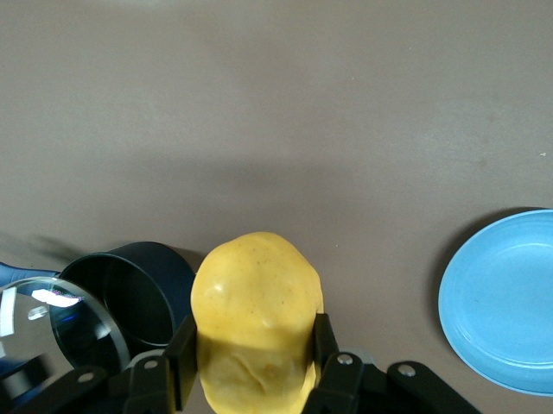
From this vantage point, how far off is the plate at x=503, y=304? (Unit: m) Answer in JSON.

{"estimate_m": 0.357}

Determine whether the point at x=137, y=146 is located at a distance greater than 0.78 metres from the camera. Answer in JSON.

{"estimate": false}

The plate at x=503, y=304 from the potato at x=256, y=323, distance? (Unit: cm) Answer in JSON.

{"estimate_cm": 34.6}

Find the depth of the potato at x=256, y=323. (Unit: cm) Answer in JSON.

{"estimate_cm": 12.7}

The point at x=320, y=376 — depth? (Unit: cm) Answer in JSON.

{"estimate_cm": 11.6}

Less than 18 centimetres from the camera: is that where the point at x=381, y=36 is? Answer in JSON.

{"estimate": false}

